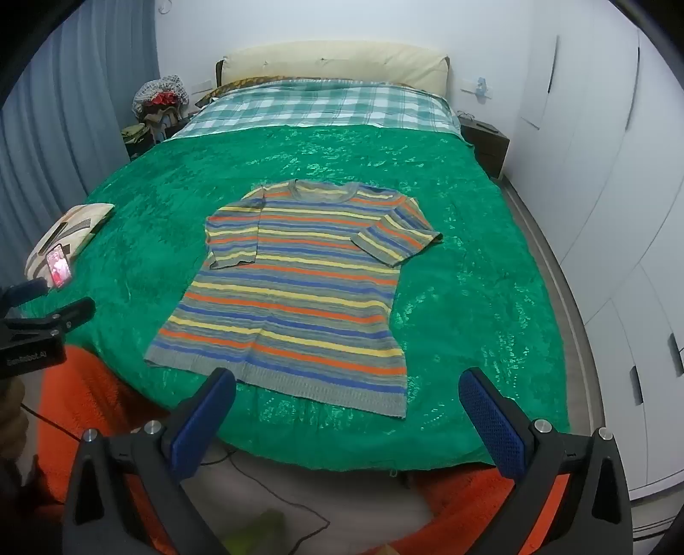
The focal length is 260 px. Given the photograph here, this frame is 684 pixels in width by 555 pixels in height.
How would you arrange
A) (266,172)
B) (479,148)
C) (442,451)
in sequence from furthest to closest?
(479,148) → (266,172) → (442,451)

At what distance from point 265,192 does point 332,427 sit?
0.55 meters

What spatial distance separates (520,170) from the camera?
4.708 feet

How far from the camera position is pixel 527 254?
1.513ft

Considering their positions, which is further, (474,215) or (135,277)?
(474,215)

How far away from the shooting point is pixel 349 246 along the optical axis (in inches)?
19.29

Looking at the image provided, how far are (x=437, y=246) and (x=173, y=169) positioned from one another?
1011 mm

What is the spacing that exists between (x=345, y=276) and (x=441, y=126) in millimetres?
1125

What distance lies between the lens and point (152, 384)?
0.31m

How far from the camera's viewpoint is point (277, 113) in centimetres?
121.0

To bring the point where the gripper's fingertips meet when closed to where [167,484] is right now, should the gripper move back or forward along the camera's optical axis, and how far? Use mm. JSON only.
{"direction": "back", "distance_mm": 87}

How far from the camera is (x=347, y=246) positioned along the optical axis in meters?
0.49

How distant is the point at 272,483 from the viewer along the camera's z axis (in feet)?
1.97

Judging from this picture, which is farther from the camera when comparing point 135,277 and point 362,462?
point 135,277

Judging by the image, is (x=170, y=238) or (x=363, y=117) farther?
(x=363, y=117)

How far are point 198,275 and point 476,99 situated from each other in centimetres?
204.5

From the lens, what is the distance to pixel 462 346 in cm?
35.4

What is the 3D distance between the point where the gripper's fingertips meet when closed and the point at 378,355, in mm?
229

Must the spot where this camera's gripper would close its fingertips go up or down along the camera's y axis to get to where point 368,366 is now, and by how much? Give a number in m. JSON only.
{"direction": "down", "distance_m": 0.063}

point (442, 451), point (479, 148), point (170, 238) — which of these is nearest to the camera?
point (442, 451)

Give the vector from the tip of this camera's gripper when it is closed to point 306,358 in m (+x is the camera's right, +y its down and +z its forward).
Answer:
(-0.051, 0.053, 0.216)

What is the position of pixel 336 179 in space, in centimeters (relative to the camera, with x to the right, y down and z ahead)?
(-1.9, -29.9, 66.2)

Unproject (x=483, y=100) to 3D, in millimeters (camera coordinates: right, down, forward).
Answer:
(1014, -1392, 1333)

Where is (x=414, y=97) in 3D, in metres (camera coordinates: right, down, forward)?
(0.414, -1.131, 1.194)

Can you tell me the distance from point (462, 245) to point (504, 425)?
47.5 centimetres

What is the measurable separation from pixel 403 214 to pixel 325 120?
0.94 metres

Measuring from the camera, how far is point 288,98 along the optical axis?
1256mm
